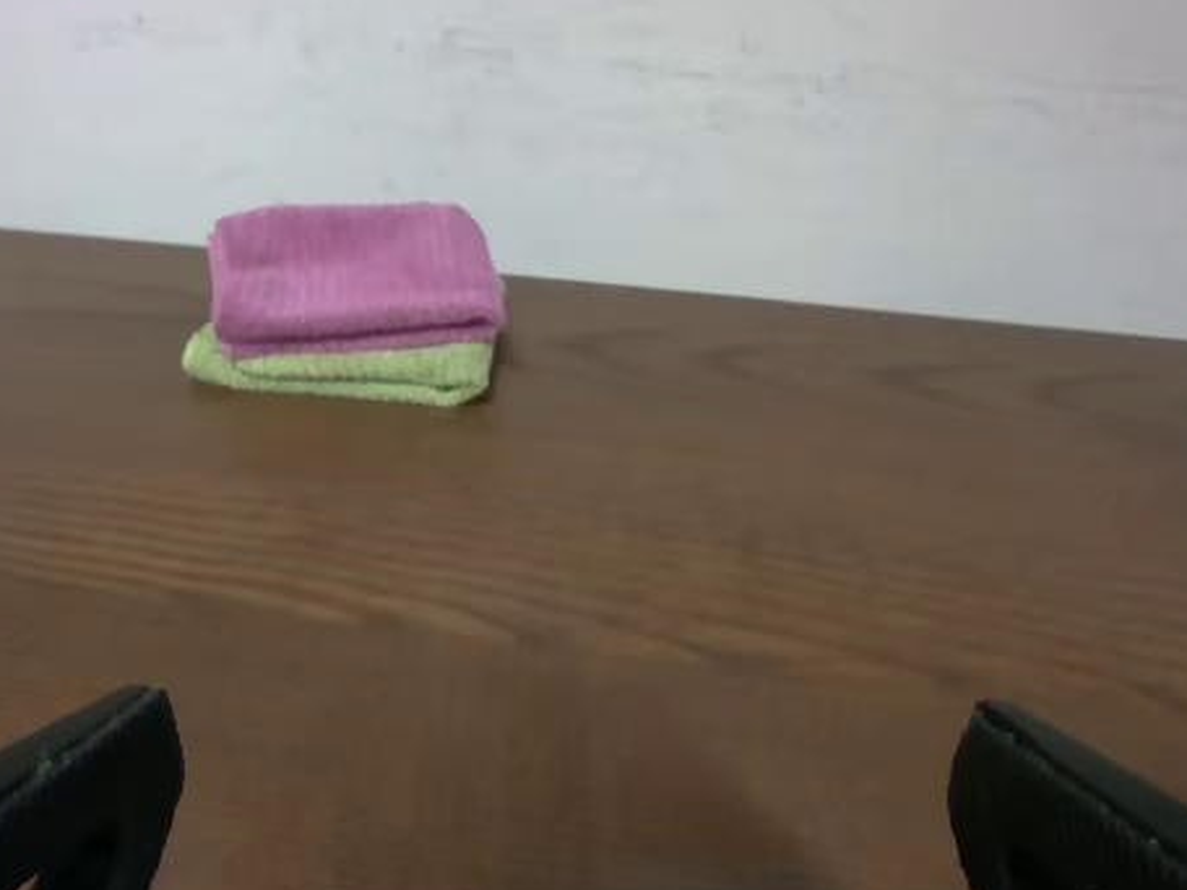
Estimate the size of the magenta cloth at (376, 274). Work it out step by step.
Physical size ~ 15.1 cm
Edges: (215, 284), (493, 267)
Size in pixels = sqrt((493 - 215)**2 + (284 - 267)**2) = 279 px
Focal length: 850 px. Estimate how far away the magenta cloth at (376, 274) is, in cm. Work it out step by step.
Distance = focal length * physical size / size in pixels = 850 * 15.1 / 279 = 46.0 cm
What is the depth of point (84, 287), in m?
0.565
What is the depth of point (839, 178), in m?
0.599
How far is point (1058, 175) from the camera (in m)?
0.582
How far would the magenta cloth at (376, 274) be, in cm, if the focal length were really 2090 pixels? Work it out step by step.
Distance = focal length * physical size / size in pixels = 2090 * 15.1 / 279 = 113.1 cm
